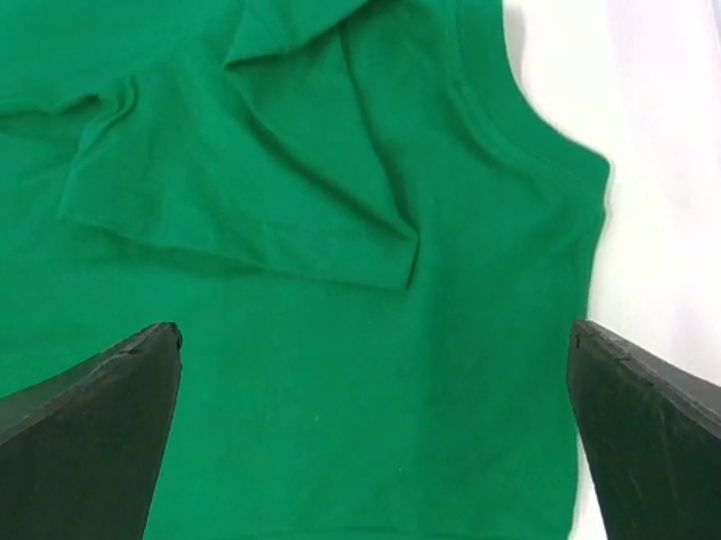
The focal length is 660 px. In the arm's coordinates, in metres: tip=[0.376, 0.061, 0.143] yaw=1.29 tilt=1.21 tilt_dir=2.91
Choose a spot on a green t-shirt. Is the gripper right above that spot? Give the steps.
Green t-shirt: pixel (178, 118)
Where the gripper would land: (416, 401)
Gap right in the picture ≈ -0.113 m
Gap up in the picture ≈ 0.136 m
Picture right, in the arm's axes = (cos(yaw), sin(yaw)) = (cos(1.29), sin(1.29)) = (0.277, 0.961)
Picture up, in the arm's axes = (-sin(yaw), cos(yaw)) = (-0.961, 0.277)
Move = gap right × picture right + gap up × picture up = -0.113 × (0.277, 0.961) + 0.136 × (-0.961, 0.277) = (-0.162, -0.071) m
Target = tip + move = (0.376, 0.061) + (-0.162, -0.071) = (0.214, -0.010) m
Length of the move = √((-0.162)² + (-0.071)²) = 0.177 m
Lined up (within 0.02 m)? 0.177 ≥ 0.02, so no
